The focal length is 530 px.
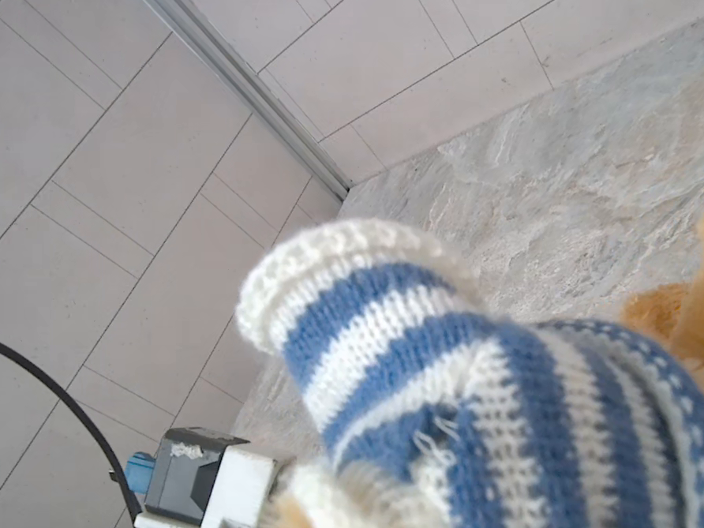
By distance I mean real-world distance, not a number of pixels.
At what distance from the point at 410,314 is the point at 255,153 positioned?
84.8cm

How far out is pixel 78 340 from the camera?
0.703 meters

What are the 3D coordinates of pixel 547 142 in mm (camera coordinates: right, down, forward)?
(213, -119, 580)

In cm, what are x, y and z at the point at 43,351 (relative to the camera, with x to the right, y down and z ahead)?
(-34.4, 10.2, 68.1)

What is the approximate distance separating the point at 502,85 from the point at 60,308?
0.590m

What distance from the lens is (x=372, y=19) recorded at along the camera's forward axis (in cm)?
73.7

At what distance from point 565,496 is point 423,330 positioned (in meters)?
0.029

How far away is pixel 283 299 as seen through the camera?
0.300 ft

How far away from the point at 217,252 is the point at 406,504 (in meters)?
0.789

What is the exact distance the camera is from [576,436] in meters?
0.061

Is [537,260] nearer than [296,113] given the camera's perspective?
Yes

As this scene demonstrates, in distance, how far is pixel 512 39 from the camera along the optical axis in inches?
26.14

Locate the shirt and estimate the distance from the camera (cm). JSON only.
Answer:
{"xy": [541, 455], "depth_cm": 5.9}

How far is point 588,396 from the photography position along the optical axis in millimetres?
65

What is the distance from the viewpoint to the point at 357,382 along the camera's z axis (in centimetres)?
7.8

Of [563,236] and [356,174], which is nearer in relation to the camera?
[563,236]

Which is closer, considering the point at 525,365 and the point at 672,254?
the point at 525,365

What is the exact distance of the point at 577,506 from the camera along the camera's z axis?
0.188 ft
